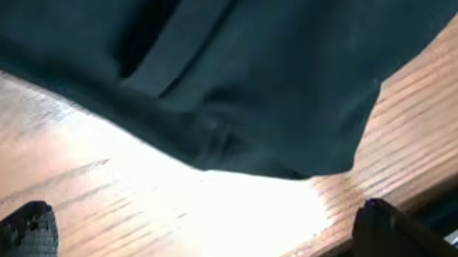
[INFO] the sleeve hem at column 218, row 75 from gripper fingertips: 7 cm
